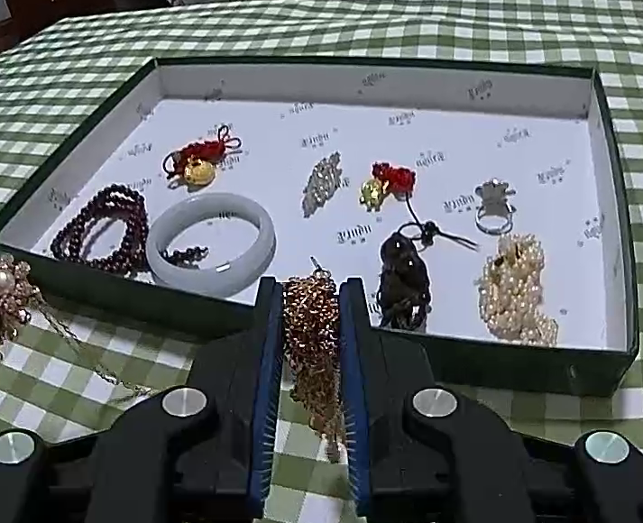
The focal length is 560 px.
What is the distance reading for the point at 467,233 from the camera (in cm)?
28.2

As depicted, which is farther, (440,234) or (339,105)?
(339,105)

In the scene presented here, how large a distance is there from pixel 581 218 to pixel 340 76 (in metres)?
0.191

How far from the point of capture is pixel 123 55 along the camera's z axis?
0.510 meters

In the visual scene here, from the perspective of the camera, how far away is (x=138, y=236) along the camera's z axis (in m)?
0.307

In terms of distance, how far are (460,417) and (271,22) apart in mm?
524

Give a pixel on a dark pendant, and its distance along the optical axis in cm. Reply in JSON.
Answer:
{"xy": [402, 281], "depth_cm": 25.6}

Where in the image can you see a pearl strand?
[518, 290]

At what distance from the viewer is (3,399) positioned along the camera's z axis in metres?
0.245

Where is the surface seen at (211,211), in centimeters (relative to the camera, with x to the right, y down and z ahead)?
(-6.4, -2.8, 31.7)

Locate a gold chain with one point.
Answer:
[316,352]

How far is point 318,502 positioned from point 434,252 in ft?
0.447

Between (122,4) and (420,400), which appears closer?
(420,400)

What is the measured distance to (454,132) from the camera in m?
0.341

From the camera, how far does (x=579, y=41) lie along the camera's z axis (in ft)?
1.275

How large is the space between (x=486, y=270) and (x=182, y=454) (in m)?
0.205

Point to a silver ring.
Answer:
(491, 207)

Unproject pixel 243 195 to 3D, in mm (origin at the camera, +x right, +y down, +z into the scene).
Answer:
(-46, -39, 328)

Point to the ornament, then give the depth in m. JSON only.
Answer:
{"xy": [4, 290], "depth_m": 0.177}

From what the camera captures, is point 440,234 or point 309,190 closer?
point 440,234

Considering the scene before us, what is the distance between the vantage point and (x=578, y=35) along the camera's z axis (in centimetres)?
39.8

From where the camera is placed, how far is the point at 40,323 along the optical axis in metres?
0.278
